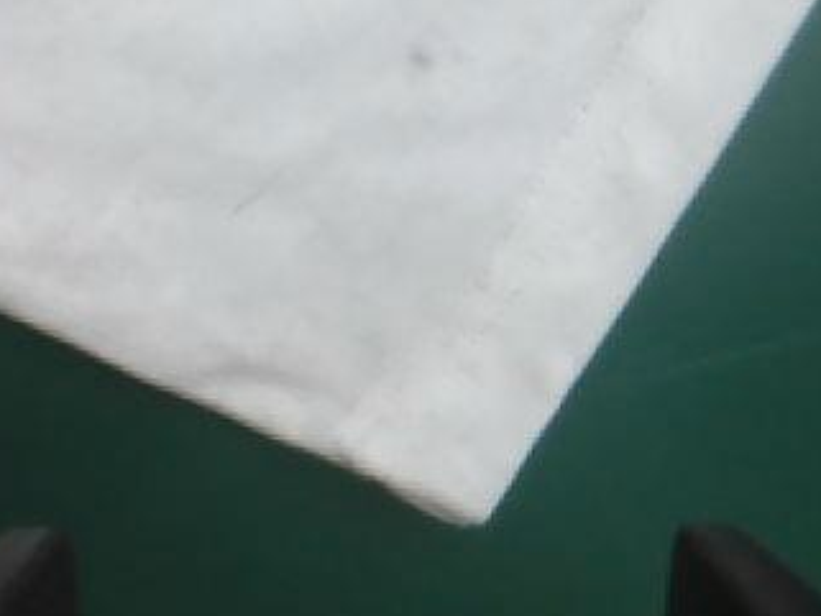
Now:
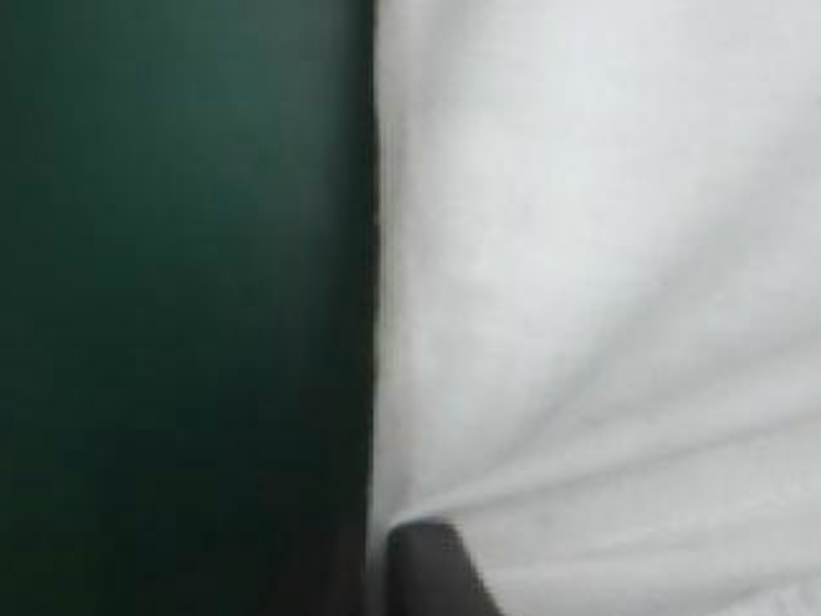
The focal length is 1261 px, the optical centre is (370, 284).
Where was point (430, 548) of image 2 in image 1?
on the gripper
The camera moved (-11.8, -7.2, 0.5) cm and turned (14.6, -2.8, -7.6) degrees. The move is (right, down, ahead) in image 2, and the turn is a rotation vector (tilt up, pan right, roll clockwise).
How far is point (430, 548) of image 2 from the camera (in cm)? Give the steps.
Match in image 1: it moves with the camera, so can't triangulate
Depth ≈ 11.0 cm
